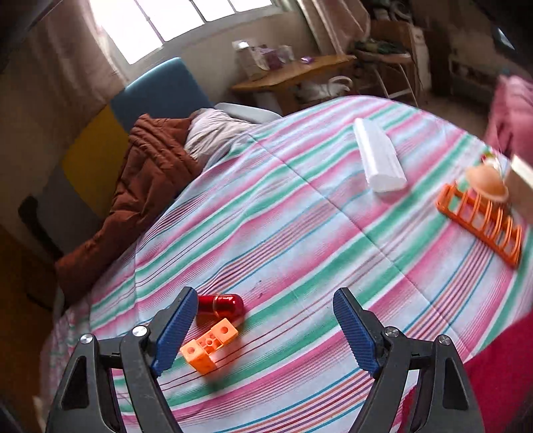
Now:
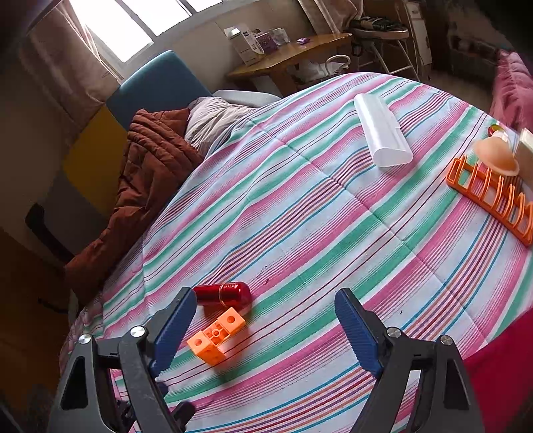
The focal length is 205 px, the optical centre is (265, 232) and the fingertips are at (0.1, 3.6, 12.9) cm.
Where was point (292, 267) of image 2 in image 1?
[286, 283]
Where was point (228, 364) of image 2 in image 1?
[219, 373]
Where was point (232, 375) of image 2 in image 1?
[223, 384]
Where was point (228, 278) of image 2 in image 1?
[222, 290]
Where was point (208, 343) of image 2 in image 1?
[201, 352]
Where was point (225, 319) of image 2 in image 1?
[218, 329]
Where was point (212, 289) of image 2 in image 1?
[206, 299]
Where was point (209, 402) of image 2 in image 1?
[198, 410]
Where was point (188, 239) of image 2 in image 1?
[184, 249]
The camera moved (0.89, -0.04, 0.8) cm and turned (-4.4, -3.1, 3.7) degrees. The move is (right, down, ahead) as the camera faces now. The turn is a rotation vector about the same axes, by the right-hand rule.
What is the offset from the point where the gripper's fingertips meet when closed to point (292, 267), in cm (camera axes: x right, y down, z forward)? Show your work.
In image 1: (286, 283)
Lens distortion: small
Corrected for the turn = (286, 283) rotated by (4.4, 3.1, -3.7) degrees = (300, 265)
Parallax in x = 300 − 292 = 8 px, too small to triangulate
Depth ≈ 20.1 cm
Right of the camera ≈ 2.8 cm
Down from the camera ≈ 3.6 cm
From the fingertips = (right, down, depth) − fingertips = (2.8, 3.6, 20.1) − (0.1, 3.6, 12.9) = (2.7, 0.0, 7.2) cm
Would closing now pinch that exact spot? no
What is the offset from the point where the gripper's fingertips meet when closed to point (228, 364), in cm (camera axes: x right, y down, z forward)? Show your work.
In image 1: (219, 373)
Lens distortion: too large to triangulate
Depth ≈ 17.6 cm
Right of the camera ≈ -3.7 cm
Down from the camera ≈ 13.5 cm
From the fingertips = (right, down, depth) − fingertips = (-3.7, 13.5, 17.6) − (0.1, 3.6, 12.9) = (-3.8, 9.9, 4.7) cm
Would closing now pinch that exact spot? no
